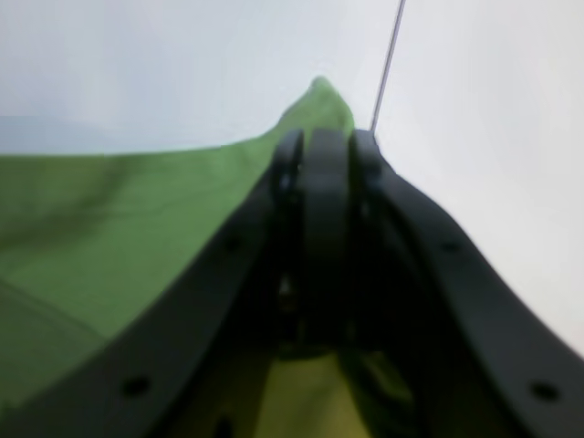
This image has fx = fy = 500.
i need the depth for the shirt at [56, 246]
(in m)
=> approx. 0.167 m
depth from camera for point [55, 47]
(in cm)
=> approx. 17.0 cm
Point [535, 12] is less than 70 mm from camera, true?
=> no
